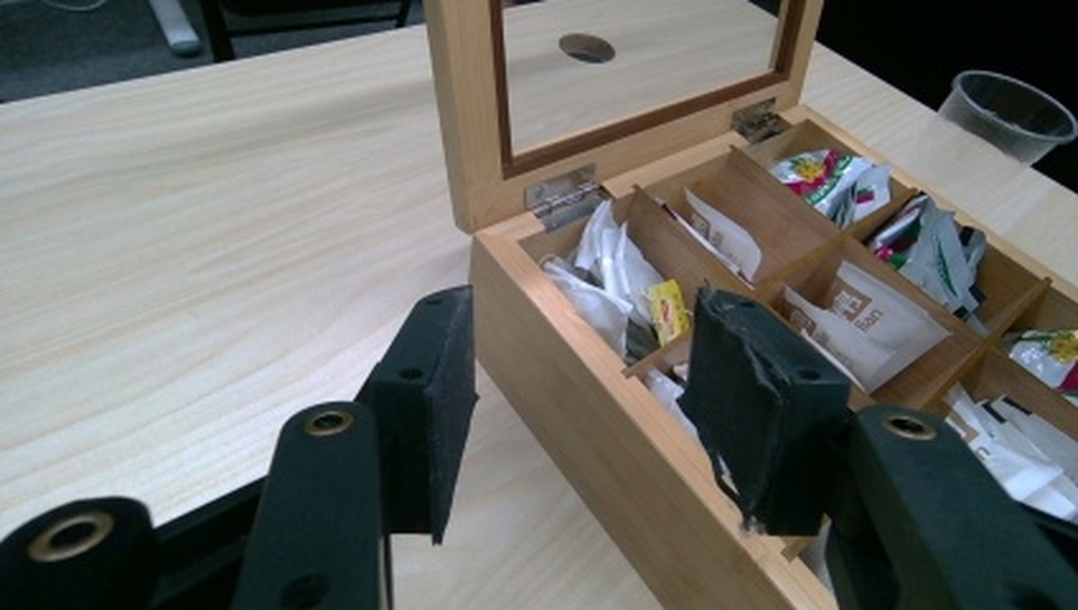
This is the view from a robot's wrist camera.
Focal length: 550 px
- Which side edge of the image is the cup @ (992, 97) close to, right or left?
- Right.
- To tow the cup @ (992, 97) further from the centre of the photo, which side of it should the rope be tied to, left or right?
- Right.
